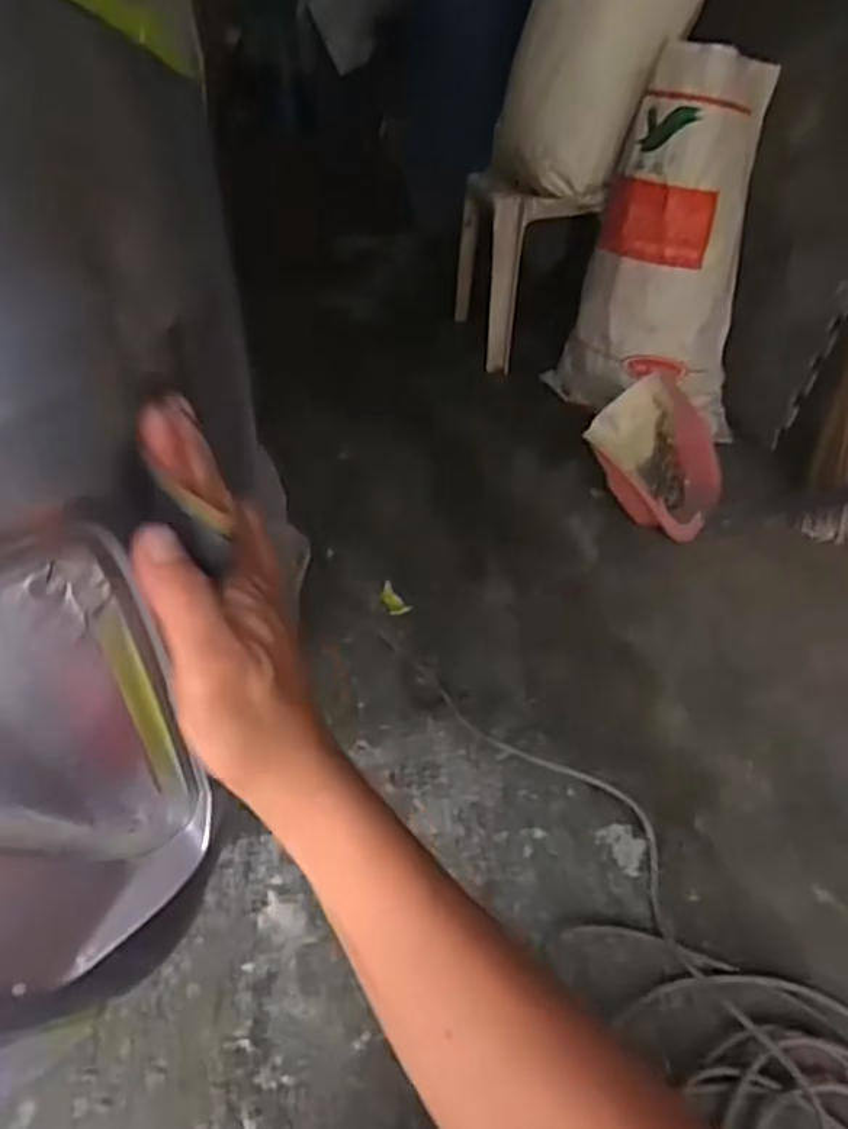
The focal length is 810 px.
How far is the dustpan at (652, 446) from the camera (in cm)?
156.2
